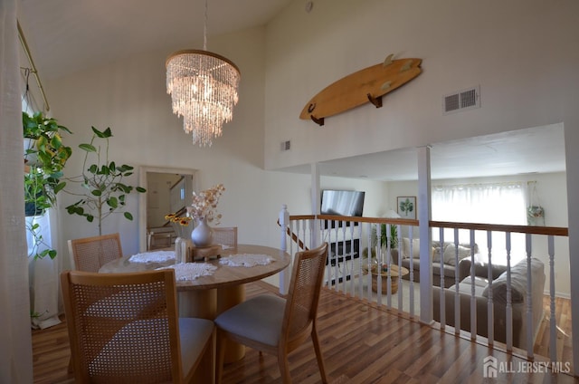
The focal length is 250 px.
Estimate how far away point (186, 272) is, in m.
1.45
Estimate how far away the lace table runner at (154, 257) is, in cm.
182.7
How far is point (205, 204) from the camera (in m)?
1.82
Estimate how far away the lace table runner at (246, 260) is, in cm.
172.7
